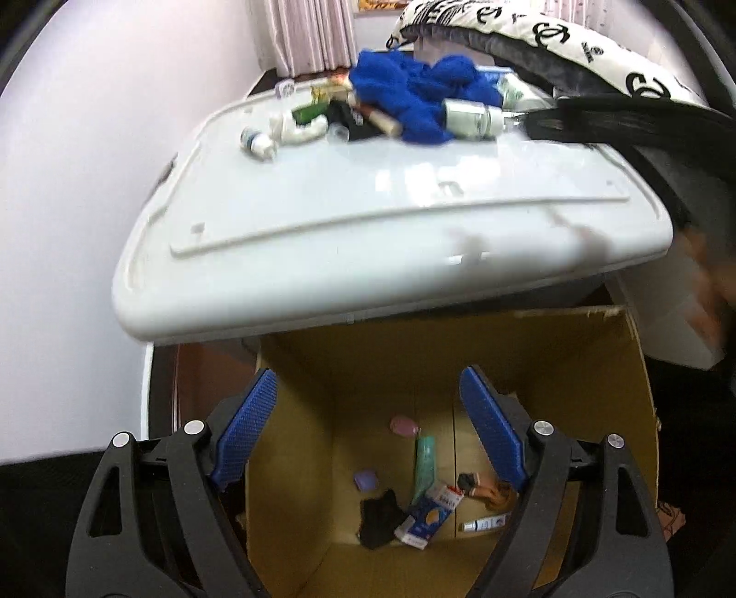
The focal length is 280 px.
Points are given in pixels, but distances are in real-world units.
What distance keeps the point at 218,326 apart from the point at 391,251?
127mm

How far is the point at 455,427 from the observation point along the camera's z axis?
16.65 inches

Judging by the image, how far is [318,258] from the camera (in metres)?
0.185

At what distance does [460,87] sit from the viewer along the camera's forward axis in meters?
0.250

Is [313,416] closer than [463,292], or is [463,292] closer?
[463,292]

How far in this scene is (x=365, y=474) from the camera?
1.280 ft

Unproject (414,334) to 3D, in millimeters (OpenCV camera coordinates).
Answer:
(37, 30, 234)

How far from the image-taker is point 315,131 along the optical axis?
272 millimetres

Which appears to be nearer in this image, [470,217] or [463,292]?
[463,292]

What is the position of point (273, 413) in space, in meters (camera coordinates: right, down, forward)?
(-0.082, 0.096, 0.214)

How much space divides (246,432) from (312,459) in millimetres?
272

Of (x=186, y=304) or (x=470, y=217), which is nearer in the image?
(x=186, y=304)

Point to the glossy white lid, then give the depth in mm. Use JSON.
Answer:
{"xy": [368, 221], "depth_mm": 202}

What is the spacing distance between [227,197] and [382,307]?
187 millimetres

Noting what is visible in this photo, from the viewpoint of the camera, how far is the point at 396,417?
0.434 meters

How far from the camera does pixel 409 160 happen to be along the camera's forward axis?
0.241 m

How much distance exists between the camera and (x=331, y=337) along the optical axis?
9.38 inches

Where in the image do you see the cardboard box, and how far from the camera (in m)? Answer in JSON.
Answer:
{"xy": [574, 368], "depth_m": 0.292}

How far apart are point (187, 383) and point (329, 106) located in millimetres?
596
